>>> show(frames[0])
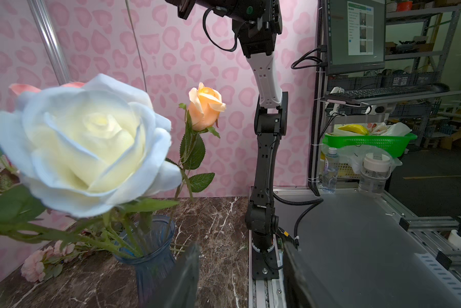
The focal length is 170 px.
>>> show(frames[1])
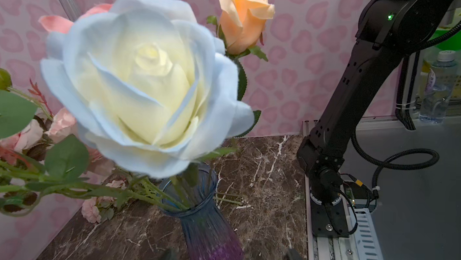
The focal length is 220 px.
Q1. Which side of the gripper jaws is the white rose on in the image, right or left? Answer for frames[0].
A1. left

